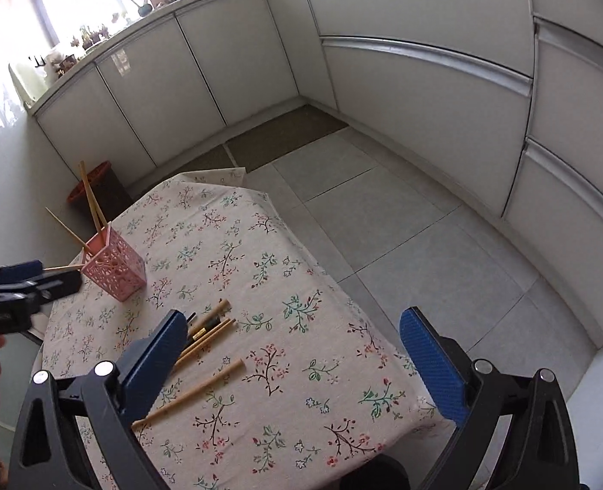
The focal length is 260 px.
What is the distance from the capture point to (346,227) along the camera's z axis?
27.57 inches

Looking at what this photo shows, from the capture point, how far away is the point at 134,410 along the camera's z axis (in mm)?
57

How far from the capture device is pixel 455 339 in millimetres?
446

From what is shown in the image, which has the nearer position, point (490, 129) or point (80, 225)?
point (490, 129)

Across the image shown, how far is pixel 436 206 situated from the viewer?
658mm

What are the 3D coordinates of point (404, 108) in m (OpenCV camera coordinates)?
(0.277, -0.364, 0.601)

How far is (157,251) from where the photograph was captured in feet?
1.41

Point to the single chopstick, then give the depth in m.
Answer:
[189, 394], 0.251 m

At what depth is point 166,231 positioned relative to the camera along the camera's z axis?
46.2 cm

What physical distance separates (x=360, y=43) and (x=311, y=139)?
1.628 feet

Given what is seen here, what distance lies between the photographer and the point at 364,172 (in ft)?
2.69

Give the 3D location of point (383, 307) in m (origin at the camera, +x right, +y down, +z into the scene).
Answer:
(0.175, 0.134, 0.538)

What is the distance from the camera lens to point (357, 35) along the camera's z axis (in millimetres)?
558

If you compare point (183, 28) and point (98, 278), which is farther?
point (183, 28)

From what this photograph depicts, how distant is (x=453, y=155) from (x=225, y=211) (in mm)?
530

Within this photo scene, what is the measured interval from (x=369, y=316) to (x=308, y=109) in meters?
1.11

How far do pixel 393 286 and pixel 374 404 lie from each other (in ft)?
1.26

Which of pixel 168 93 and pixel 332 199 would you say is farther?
pixel 168 93
